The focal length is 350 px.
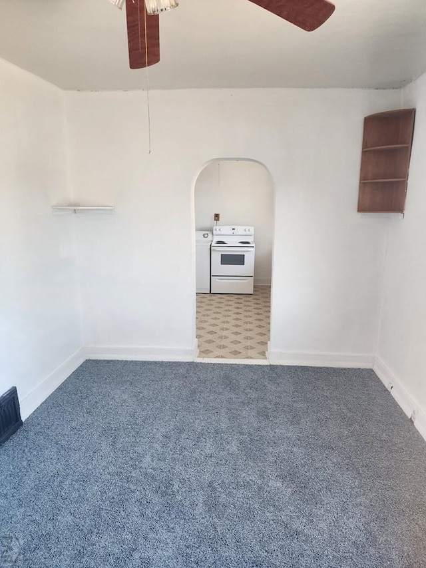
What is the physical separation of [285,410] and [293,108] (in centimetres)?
239

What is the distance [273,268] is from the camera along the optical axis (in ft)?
10.5

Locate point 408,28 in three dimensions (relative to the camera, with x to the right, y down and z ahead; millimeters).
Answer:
(992, -1298, 1801)

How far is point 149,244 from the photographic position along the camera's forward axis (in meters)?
3.22

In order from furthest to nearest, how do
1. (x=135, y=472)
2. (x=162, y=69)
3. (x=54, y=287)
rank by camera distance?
(x=54, y=287)
(x=162, y=69)
(x=135, y=472)

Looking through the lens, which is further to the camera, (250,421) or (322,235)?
(322,235)

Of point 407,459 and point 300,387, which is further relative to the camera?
point 300,387

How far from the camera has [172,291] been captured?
3309 mm

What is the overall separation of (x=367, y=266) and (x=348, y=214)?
0.49 meters

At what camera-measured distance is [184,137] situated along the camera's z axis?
301cm

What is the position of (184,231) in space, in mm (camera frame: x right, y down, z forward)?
(-253, -471, 3176)

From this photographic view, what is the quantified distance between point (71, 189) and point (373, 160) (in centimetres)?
259

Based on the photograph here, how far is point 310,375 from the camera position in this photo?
123 inches

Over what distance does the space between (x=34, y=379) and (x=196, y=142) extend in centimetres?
228

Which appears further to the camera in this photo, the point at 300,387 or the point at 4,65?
the point at 300,387

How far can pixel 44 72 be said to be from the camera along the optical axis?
99.6 inches

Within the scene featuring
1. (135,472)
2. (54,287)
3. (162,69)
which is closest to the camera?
(135,472)

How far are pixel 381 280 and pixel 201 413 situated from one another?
75.6 inches

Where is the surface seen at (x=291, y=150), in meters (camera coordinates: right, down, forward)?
(0.65, -1.11, 2.97)

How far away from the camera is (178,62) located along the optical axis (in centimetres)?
231

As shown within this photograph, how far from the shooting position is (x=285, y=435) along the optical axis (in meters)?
2.34

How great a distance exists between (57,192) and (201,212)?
3.35 meters

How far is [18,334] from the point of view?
2457 mm
